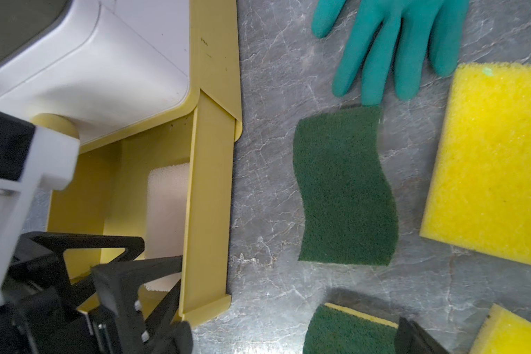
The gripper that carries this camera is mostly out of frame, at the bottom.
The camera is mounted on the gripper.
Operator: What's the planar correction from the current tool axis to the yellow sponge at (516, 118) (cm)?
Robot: 14.1 centimetres to the right and 6.7 centimetres up.
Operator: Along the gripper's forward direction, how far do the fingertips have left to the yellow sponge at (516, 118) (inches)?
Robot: About 3.6 inches.
